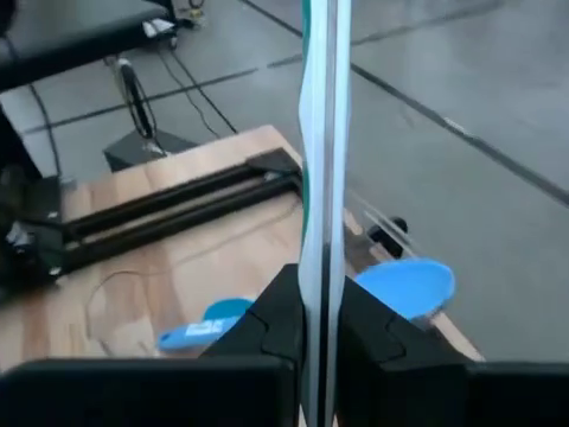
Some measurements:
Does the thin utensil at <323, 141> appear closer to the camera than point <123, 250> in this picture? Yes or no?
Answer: yes
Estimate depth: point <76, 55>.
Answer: 69.8 cm
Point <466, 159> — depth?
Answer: 196.0 cm
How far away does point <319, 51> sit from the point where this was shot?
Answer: 7.5 cm
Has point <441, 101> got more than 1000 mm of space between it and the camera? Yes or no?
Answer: yes
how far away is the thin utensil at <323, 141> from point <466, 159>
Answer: 210.5 cm
